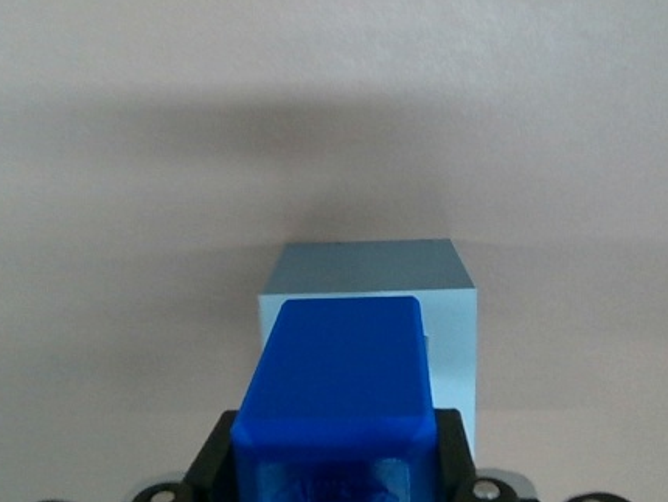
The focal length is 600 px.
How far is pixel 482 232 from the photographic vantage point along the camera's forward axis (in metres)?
0.320

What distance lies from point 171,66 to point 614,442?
0.328 metres

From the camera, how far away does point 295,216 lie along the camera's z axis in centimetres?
32.2

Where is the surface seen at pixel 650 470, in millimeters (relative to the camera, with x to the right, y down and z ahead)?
(192, 134, 355)

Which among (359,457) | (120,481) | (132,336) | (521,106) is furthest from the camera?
(120,481)

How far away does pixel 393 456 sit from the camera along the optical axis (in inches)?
5.15

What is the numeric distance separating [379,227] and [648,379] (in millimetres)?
183

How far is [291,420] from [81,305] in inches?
9.54

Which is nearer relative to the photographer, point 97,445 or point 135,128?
point 135,128

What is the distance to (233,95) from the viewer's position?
30.7 centimetres

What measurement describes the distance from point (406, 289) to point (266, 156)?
113 millimetres

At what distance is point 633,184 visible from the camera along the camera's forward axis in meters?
0.309

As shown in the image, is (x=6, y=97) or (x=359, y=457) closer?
(x=359, y=457)

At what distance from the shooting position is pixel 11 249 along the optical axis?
335 mm

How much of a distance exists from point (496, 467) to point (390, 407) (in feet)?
0.830

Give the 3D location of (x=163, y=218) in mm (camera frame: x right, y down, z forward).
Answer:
(-90, -18, 326)

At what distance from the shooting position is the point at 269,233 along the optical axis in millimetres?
326

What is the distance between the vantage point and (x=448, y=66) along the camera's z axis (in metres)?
0.297

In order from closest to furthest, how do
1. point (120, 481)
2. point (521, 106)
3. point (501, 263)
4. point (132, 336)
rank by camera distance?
point (521, 106), point (501, 263), point (132, 336), point (120, 481)

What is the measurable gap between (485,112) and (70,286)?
24.2 centimetres

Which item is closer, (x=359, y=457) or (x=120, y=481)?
(x=359, y=457)

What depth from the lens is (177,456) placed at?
1.196 ft

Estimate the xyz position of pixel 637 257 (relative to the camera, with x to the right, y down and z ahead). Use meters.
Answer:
(0.169, 0.004, 0.319)
